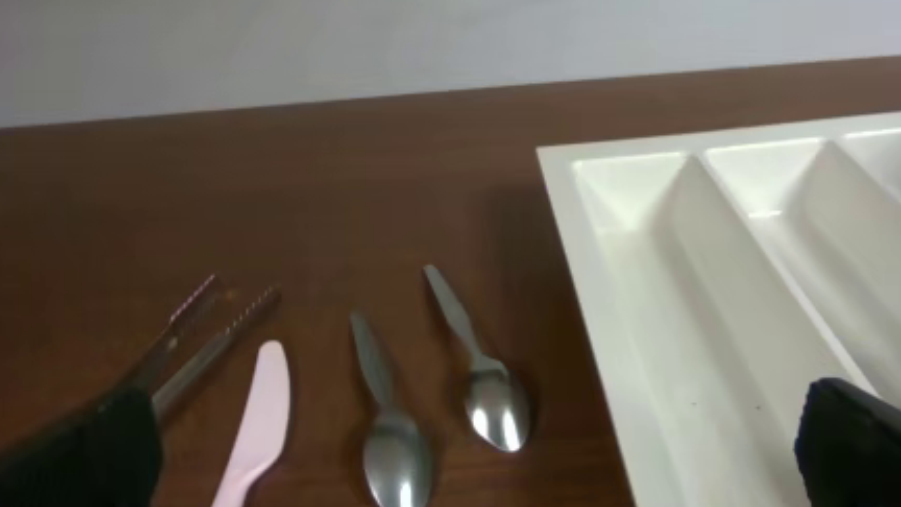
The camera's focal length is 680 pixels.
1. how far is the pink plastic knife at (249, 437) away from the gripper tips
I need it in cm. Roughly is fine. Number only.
25
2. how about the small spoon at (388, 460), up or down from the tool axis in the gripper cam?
down
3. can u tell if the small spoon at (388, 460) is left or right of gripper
left
